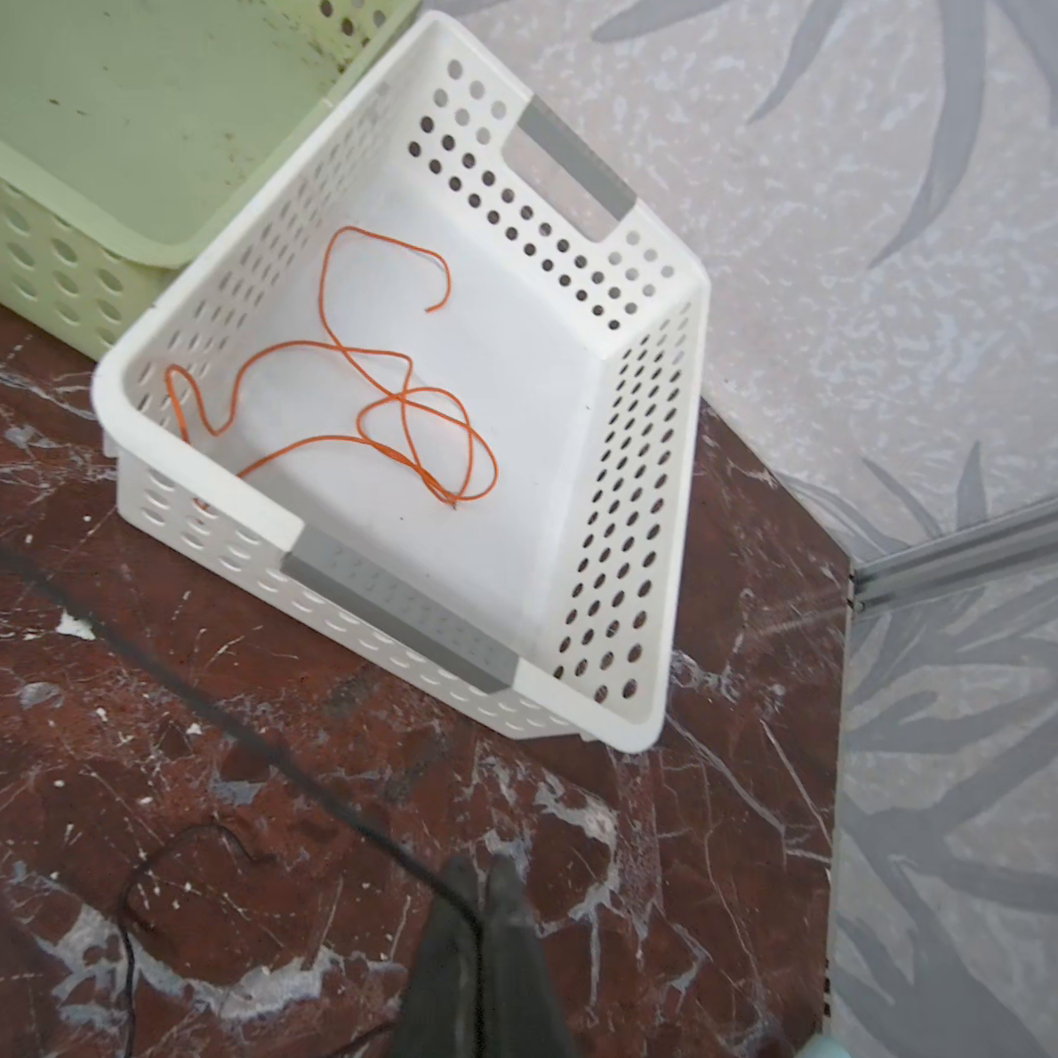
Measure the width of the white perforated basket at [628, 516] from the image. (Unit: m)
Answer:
roughly 0.213 m
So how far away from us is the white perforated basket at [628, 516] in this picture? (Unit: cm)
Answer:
roughly 30.4 cm
